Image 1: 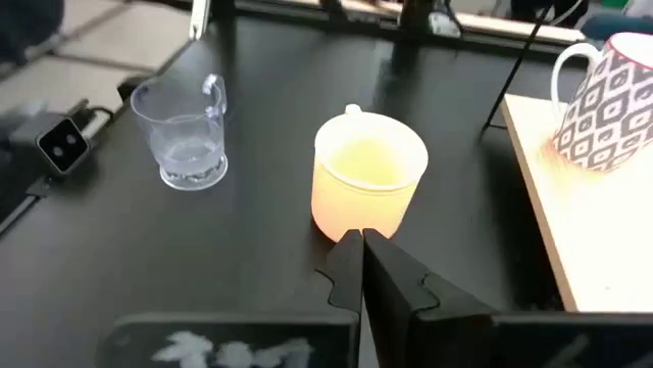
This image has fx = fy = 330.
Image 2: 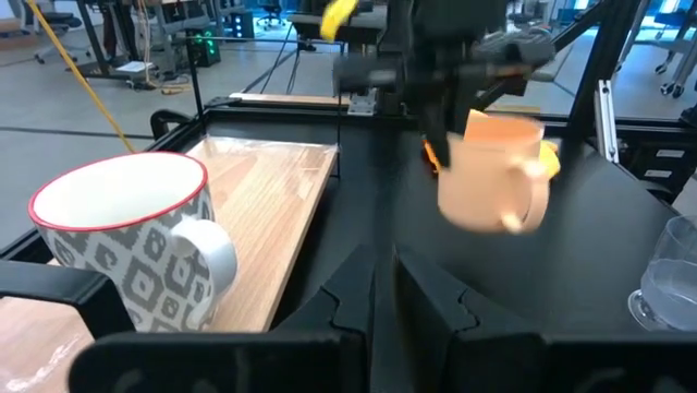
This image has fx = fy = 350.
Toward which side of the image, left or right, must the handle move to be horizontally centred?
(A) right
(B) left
A
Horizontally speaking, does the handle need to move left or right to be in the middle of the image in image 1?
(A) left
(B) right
A
